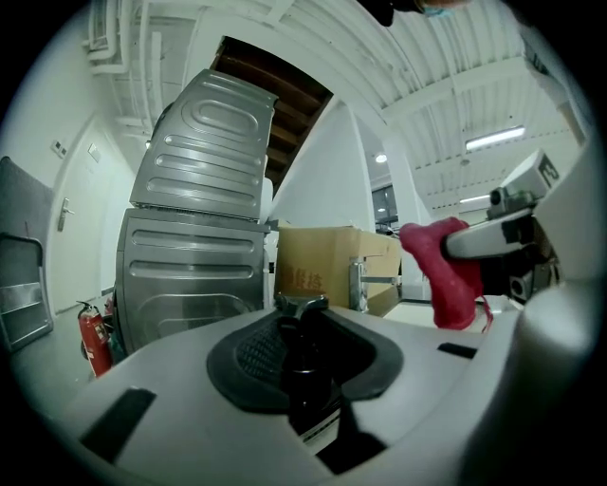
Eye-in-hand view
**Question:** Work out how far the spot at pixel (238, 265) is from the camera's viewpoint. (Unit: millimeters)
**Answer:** 480 mm

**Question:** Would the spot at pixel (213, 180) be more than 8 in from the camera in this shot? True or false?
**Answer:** true

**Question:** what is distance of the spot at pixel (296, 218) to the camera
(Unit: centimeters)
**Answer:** 179.3 cm

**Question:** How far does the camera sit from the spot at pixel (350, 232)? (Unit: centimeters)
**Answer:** 49.4 cm

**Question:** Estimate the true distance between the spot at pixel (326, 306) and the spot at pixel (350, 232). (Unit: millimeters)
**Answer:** 427 mm

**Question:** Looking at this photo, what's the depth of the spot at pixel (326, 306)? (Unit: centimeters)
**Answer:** 10.4 cm

